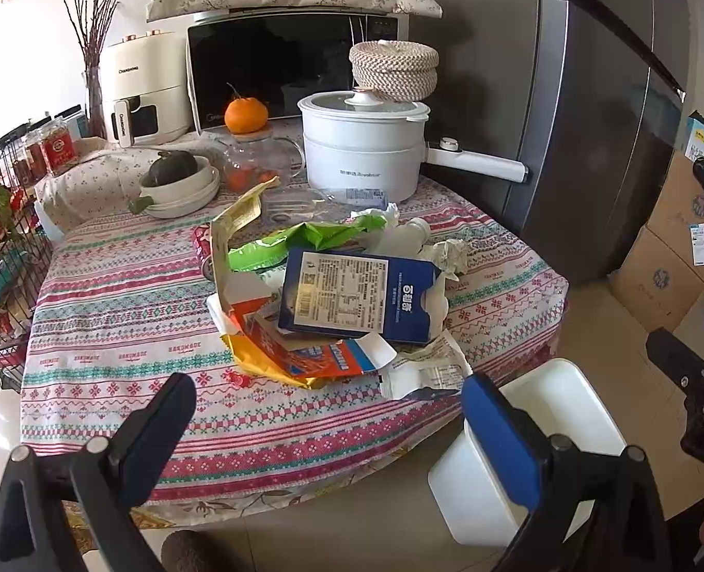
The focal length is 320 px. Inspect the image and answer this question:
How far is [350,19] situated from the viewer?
0.477m

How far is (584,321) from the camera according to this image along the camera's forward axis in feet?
2.552

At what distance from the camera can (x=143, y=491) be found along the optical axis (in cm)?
6.1

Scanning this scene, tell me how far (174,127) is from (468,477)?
2.887 feet

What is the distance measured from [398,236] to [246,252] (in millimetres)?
200

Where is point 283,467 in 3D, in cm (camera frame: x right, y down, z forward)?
(-6.0, 16.5, 25.0)

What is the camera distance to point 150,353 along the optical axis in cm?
30.5

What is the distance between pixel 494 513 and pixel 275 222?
1.729ft

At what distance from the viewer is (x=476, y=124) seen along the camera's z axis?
63.1cm

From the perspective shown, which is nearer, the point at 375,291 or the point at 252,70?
the point at 375,291

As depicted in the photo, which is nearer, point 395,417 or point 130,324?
point 395,417

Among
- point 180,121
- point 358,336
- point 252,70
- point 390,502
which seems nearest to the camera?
point 358,336

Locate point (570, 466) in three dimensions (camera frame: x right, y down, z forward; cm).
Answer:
(5.9, 4.7, 5.9)

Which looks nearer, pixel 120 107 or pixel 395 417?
pixel 395 417

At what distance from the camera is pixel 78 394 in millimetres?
244

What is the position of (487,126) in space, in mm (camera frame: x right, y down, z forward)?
(307, -352, 600)

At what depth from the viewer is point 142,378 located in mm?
281

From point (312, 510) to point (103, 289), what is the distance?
1.623ft

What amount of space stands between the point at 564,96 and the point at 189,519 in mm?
795

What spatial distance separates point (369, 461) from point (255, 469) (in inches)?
4.32

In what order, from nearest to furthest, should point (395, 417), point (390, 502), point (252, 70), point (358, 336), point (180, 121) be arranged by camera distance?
point (395, 417) → point (358, 336) → point (390, 502) → point (252, 70) → point (180, 121)

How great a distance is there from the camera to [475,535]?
1.074 ft

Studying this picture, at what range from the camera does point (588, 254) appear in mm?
758
